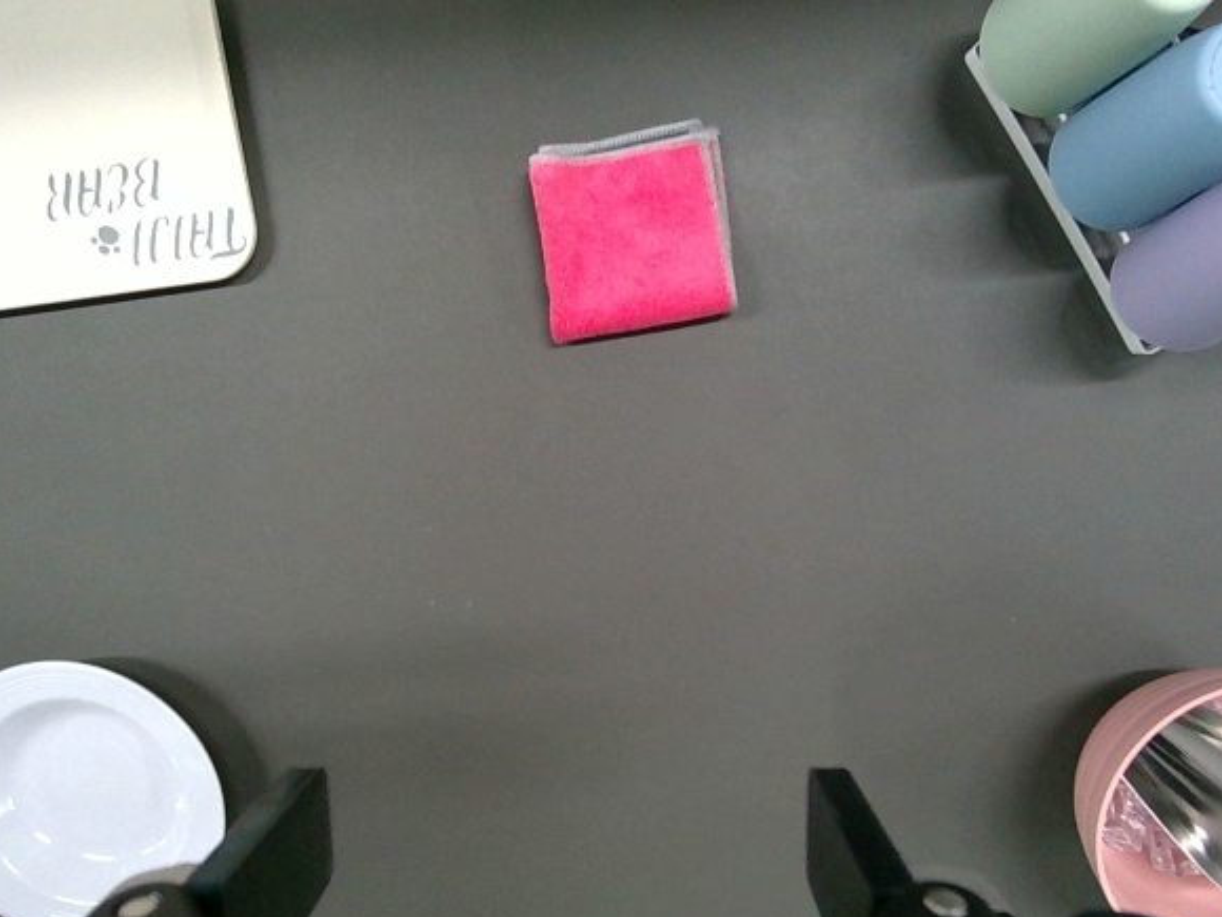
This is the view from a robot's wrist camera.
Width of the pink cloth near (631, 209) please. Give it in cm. 11.6 centimeters
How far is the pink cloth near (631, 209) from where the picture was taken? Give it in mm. 515 millimeters
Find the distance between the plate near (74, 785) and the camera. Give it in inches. 23.9 inches
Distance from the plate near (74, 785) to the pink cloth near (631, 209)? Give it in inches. 22.9 inches
